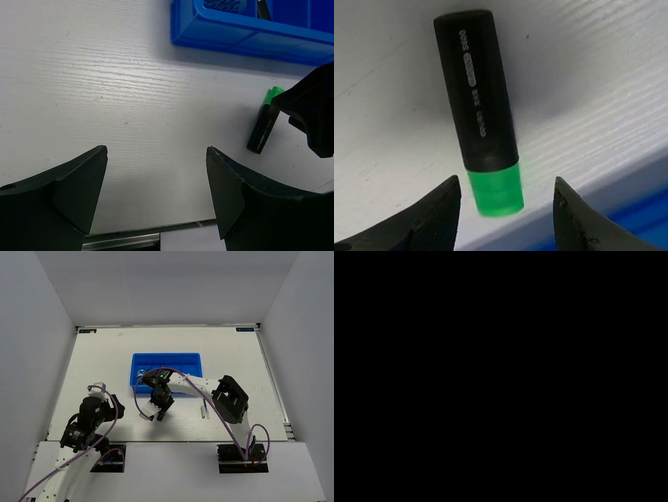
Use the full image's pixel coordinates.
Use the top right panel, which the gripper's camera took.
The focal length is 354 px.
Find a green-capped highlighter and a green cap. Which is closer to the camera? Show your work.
Green-capped highlighter: pixel (475, 102), depth ≈ 15.3 cm
Green cap: pixel (494, 192), depth ≈ 18.0 cm
Compare the depths: 15.3 < 18.0
Closer: green-capped highlighter
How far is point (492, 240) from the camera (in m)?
0.23
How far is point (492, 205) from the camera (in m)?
0.19
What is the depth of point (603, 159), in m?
0.19
